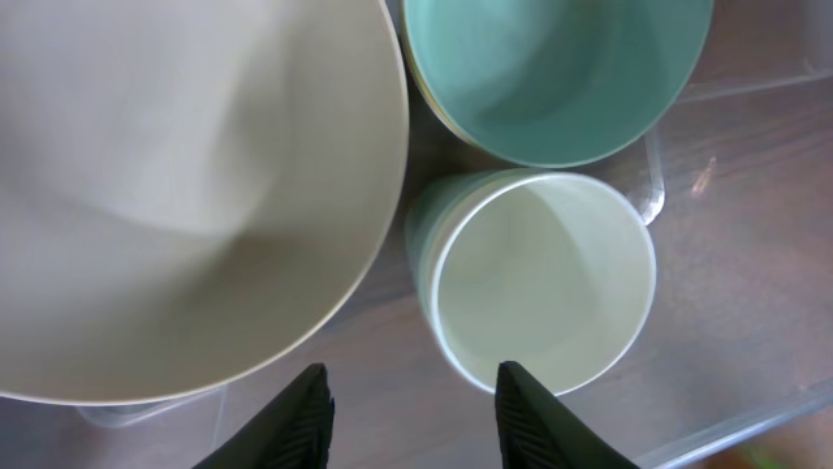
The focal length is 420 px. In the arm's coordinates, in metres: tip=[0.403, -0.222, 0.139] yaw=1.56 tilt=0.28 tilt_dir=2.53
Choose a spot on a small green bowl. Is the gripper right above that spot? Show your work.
Small green bowl: at (551, 76)
Spot straight below the gripper: (374, 237)
Offset right in the picture ≈ 0.084 m
Offset up in the picture ≈ 0.084 m
Picture right, in the arm's axes = (cos(yaw), sin(yaw)) = (cos(1.56), sin(1.56)) = (0.011, 1.000)
Picture up, in the arm's axes = (-sin(yaw), cos(yaw)) = (-1.000, 0.011)
Move = offset right * picture right + offset up * picture up = 0.084 * (0.011, 1.000) + 0.084 * (-1.000, 0.011) = (-0.083, 0.085) m
New position = tip + move = (0.403, -0.222) + (-0.083, 0.085) = (0.320, -0.137) m
Length of the move = sqrt((-0.083)^2 + 0.085^2) = 0.119 m
Lined up (within 0.02 m)? 0.119 >= 0.02, so no
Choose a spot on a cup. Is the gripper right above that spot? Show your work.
Cup: at (490, 280)
Spot straight below the gripper: (374, 237)
Offset right in the picture ≈ 0.061 m
Offset up in the picture ≈ -0.022 m
Picture right, in the arm's axes = (cos(yaw), sin(yaw)) = (cos(1.56), sin(1.56)) = (0.011, 1.000)
Picture up, in the arm's axes = (-sin(yaw), cos(yaw)) = (-1.000, 0.011)
Move = offset right * picture right + offset up * picture up = 0.061 * (0.011, 1.000) + (-0.022) * (-1.000, 0.011) = (0.023, 0.061) m
New position = tip + move = (0.403, -0.222) + (0.023, 0.061) = (0.426, -0.161) m
Length of the move = sqrt(0.023^2 + 0.061^2) = 0.065 m
Lined up (within 0.02 m)? 0.065 >= 0.02, so no
